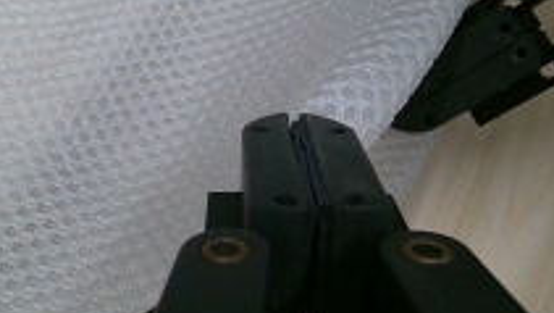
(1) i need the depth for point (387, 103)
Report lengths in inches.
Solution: 4.7
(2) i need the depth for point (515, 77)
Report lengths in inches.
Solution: 5.3
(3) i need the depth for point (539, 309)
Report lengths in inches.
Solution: 6.2
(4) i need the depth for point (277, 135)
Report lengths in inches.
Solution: 4.1
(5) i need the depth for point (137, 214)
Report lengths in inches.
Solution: 5.2
